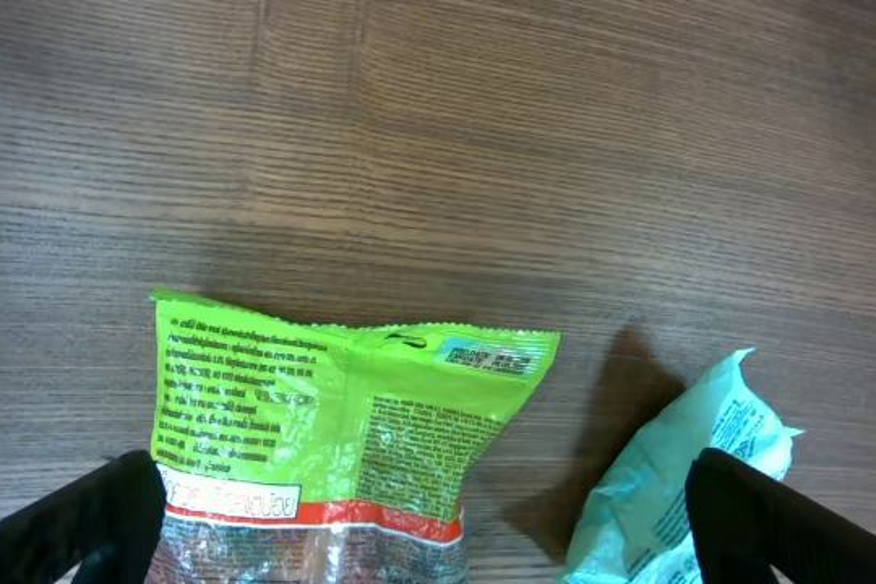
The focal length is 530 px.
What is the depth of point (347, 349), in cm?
18.2
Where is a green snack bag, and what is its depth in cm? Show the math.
Location: (326, 424)
Edges: (153, 436), (489, 443)
Size in pixels = √((489 − 153)² + (443 − 436)²) = 336 px
Physical size ≈ 11.8 cm
Distance from the camera = focal length × physical size ÷ size in pixels = 530 × 11.8 ÷ 336 = 18.6 cm
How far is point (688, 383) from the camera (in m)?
0.253
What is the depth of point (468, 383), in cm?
19.6
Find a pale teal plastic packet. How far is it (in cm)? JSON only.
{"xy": [633, 541], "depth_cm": 21.4}
